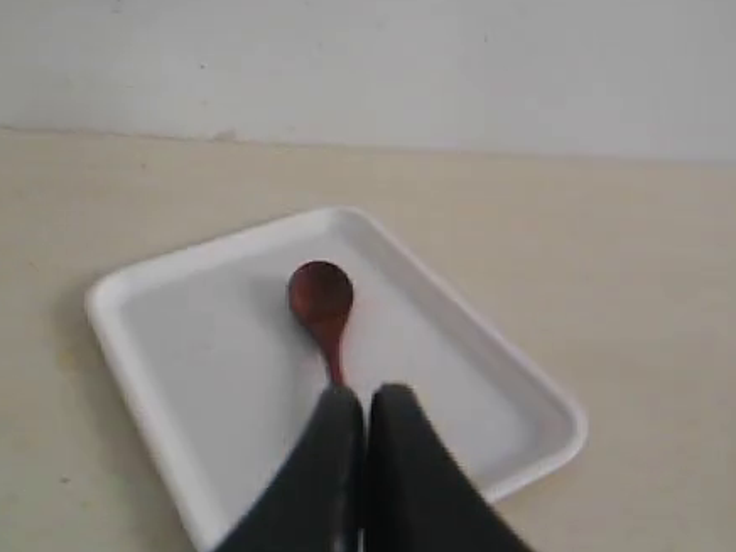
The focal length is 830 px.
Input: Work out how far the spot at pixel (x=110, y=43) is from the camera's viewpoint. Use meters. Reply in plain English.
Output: The range from the camera to the spot at pixel (x=110, y=43) is 0.646 m.
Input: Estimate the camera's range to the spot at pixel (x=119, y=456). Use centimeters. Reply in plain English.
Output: The spot at pixel (x=119, y=456) sits 42.5 cm from the camera.
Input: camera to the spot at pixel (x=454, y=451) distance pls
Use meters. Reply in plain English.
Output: In this image, the depth of the spot at pixel (x=454, y=451) is roughly 0.419 m.
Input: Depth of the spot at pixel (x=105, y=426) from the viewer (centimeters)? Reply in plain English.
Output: The distance from the camera to the spot at pixel (x=105, y=426) is 44.2 cm.
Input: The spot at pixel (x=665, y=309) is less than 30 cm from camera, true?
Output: Nope.
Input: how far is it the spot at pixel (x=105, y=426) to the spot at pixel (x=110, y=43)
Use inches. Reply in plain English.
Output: The distance from the spot at pixel (x=105, y=426) to the spot at pixel (x=110, y=43) is 13.3 in.
